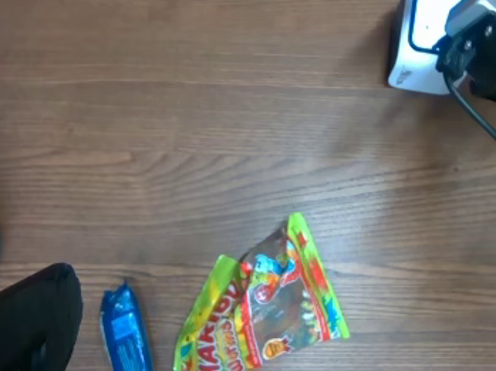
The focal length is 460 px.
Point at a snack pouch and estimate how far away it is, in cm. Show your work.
Location: (266, 310)
Endpoints: (185, 324), (324, 274)
Size in pixels = sqrt((324 - 185)**2 + (324 - 274)**2) = 148 px
Physical size ~ 15.0 cm
Distance from the camera = focal length * physical size / size in pixels = 460 * 15.0 / 148 = 46.6 cm
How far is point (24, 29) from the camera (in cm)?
55.3
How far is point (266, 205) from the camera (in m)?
0.528
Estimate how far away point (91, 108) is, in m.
0.533
